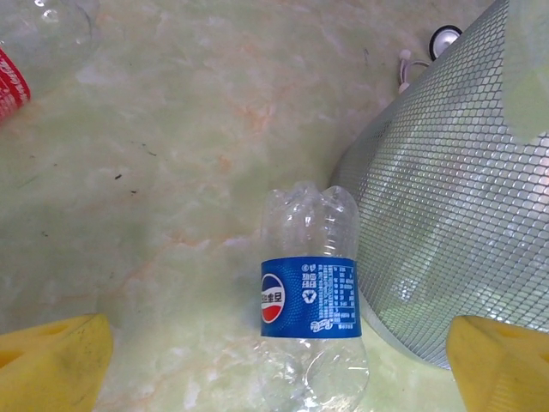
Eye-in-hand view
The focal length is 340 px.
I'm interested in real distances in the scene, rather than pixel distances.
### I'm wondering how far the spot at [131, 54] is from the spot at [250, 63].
~9.4 centimeters

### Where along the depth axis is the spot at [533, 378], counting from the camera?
~6.4 centimeters

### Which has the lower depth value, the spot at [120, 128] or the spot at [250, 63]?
The spot at [120, 128]

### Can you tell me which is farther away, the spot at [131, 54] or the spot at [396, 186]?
The spot at [131, 54]

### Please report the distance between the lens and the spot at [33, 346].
~7.1 centimeters

